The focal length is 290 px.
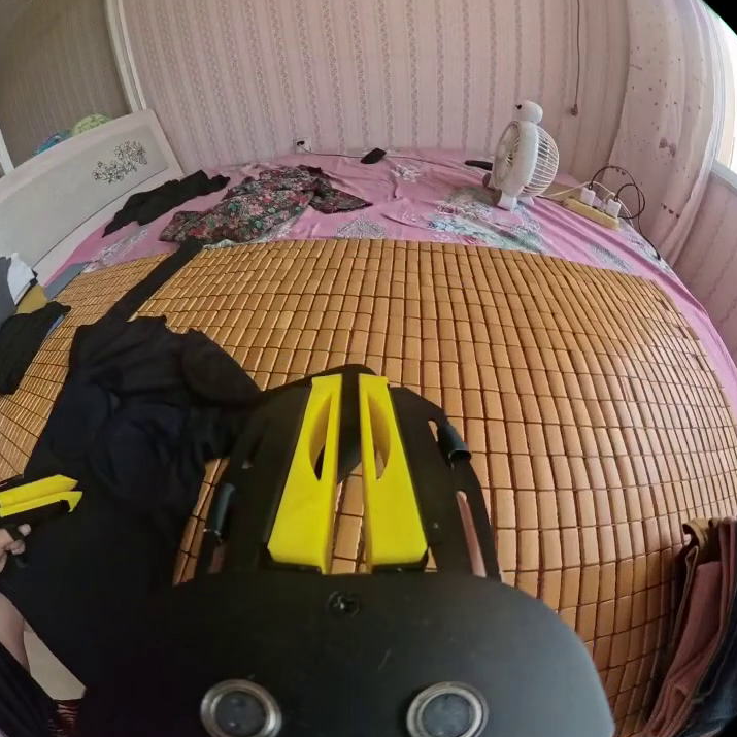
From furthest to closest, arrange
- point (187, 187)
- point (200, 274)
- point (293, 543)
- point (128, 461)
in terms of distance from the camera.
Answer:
point (187, 187) > point (200, 274) > point (128, 461) > point (293, 543)

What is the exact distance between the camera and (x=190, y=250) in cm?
59.8

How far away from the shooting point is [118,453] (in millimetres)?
266

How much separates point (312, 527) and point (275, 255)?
58.8 cm

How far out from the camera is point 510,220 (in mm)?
640

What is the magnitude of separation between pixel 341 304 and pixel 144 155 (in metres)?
1.69

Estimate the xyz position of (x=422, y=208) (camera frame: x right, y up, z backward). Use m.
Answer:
(0.141, 0.401, -0.672)

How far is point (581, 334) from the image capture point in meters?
0.38

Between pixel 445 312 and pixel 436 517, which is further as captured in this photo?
pixel 445 312

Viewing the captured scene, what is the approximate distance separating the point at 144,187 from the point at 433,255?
1.63 meters

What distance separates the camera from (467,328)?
1.300 ft

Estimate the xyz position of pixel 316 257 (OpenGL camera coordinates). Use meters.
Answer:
(-0.097, 0.216, -0.535)

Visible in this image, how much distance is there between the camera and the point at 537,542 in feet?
0.72

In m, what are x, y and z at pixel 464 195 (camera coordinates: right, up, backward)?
(0.285, 0.498, -0.741)

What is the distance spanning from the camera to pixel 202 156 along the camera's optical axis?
1241 mm

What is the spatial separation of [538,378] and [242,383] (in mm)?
369

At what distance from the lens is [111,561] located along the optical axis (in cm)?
19.1

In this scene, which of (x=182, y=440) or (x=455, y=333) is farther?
(x=455, y=333)

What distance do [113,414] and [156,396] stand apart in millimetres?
71

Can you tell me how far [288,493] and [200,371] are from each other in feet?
1.13

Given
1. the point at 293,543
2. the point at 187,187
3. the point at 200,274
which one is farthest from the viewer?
the point at 187,187

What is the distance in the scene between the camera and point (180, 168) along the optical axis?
1285 millimetres

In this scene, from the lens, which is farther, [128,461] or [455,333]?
[455,333]
